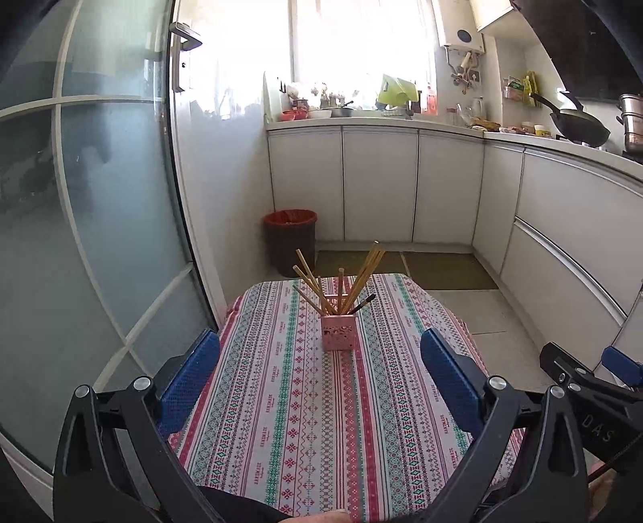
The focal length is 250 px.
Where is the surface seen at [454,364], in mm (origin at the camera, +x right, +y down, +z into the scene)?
(51, 39, 80)

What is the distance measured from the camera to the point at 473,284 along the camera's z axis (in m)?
1.126

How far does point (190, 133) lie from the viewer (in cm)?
43.7

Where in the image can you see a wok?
(577, 122)

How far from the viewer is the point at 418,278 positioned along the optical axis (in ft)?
4.008

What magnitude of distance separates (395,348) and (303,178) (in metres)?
1.056

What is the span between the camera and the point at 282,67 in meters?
1.309

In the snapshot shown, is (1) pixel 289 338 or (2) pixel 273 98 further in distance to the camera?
(2) pixel 273 98

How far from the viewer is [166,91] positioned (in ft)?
1.084

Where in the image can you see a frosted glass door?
[100,200]

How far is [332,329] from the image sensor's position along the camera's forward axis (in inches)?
19.24

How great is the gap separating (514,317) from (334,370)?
37.46 inches

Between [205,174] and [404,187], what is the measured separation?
1.002 metres

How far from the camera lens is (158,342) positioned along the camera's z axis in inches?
14.74

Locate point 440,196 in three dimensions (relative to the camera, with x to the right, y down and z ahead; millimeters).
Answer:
(667, -372, 1244)

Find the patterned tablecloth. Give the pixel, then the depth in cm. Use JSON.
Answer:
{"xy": [282, 401], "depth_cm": 40.5}

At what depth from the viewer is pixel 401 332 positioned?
551mm

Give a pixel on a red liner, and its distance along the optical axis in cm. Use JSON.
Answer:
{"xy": [290, 216], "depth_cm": 134.0}

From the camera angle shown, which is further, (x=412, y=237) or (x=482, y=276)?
(x=412, y=237)

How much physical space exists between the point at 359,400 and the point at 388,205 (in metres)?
1.120

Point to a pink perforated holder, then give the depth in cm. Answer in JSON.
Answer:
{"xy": [338, 333], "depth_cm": 49.3}

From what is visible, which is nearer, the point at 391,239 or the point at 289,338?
the point at 289,338
